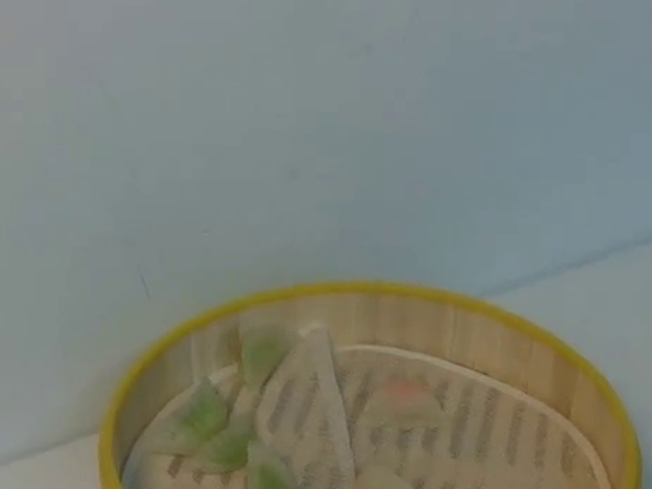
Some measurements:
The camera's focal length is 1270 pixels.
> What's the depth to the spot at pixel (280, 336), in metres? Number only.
0.72
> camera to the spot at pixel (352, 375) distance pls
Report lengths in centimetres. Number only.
71
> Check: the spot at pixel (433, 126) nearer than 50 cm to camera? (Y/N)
N
